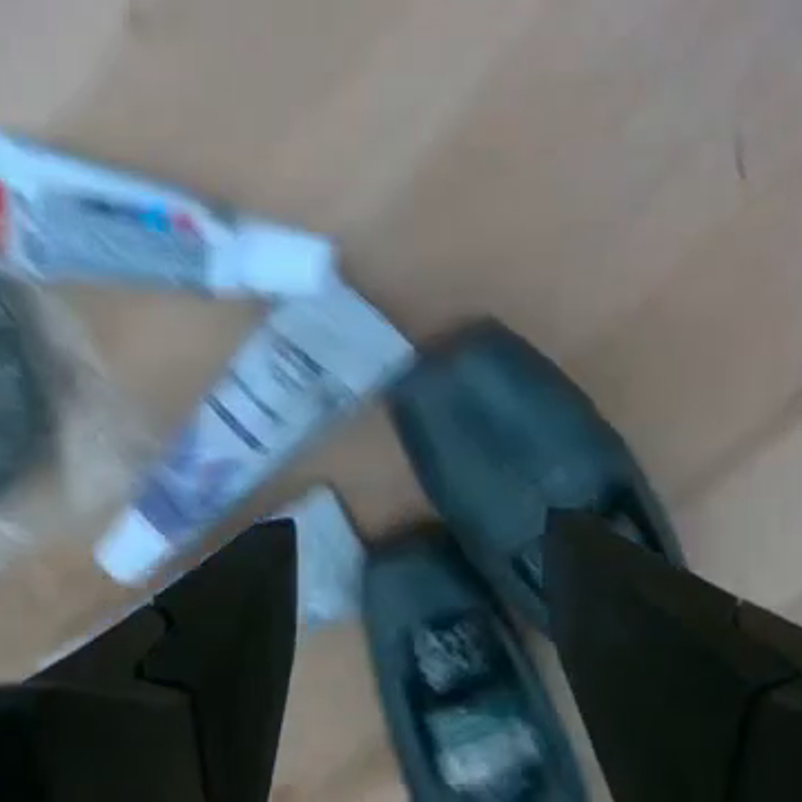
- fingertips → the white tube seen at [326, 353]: 8 cm
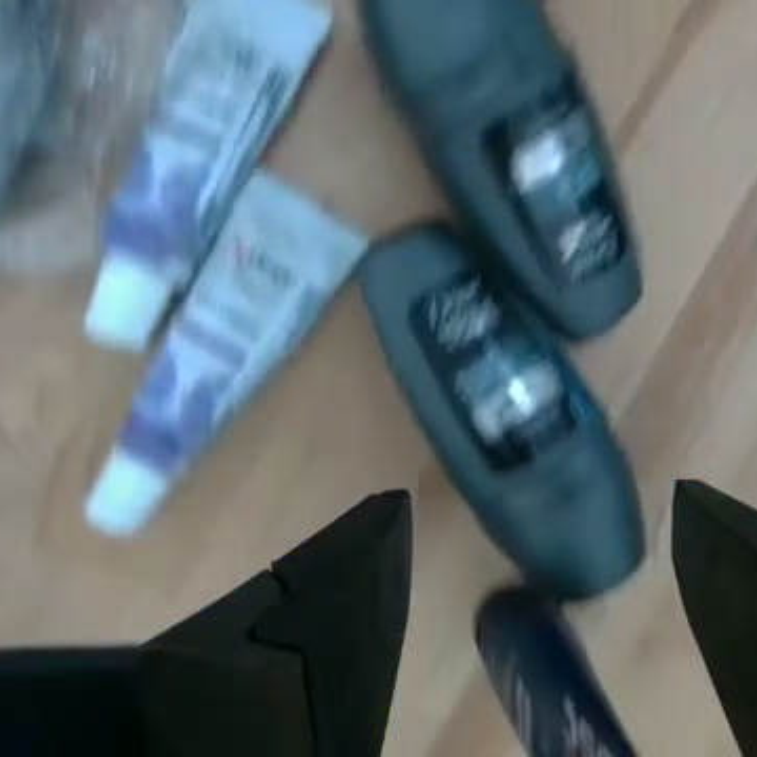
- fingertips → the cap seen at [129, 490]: 12 cm
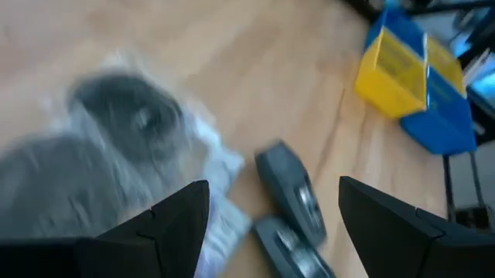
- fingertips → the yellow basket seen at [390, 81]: 36 cm
